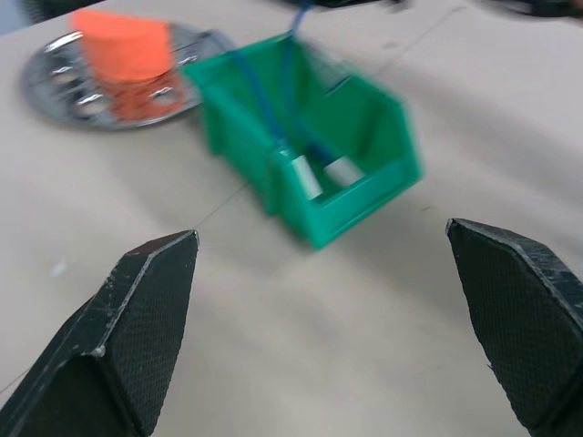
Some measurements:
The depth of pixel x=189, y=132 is 14in.
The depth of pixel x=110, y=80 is 14in.
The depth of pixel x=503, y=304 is 3in.
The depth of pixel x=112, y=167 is 12in.
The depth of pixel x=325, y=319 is 9in.
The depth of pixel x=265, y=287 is 10in.
